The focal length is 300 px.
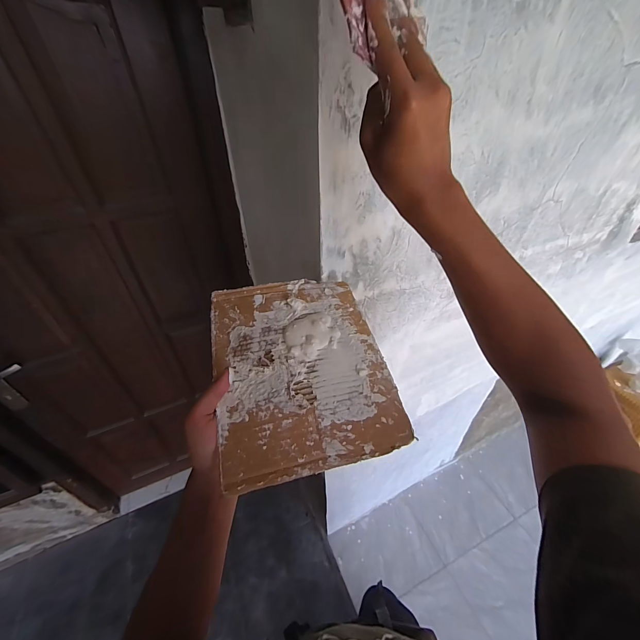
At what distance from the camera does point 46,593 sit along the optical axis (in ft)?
3.828

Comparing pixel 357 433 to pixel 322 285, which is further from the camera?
pixel 322 285

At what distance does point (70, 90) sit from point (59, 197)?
8.69 inches

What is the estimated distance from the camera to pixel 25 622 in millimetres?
1114

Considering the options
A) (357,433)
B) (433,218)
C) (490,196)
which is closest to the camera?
(433,218)

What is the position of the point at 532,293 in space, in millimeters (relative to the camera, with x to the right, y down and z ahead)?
(188, -23, 268)

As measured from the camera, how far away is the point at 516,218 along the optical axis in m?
0.549

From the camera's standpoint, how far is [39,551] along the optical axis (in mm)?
1277

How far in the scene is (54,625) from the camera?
1.094 meters

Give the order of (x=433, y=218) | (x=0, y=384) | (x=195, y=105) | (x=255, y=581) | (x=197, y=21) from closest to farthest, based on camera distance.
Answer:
(x=433, y=218), (x=197, y=21), (x=195, y=105), (x=0, y=384), (x=255, y=581)

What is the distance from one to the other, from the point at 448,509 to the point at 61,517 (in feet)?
5.314

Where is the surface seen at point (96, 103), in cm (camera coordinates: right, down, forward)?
(-49.1, -47.5, 66.3)

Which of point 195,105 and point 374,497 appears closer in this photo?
point 195,105

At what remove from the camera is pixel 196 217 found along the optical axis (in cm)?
86.1

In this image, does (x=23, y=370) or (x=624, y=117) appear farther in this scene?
(x=23, y=370)

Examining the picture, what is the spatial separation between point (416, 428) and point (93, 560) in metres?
1.411

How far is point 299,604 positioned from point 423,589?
18.76 inches

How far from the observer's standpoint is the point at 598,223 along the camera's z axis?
26.60 inches

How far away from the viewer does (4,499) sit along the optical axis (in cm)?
101.4

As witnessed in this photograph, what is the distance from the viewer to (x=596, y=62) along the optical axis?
0.419 metres

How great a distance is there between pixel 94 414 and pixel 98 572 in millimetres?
660

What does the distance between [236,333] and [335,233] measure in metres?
0.190

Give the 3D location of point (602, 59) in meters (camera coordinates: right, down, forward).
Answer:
(0.391, -0.361, 0.419)
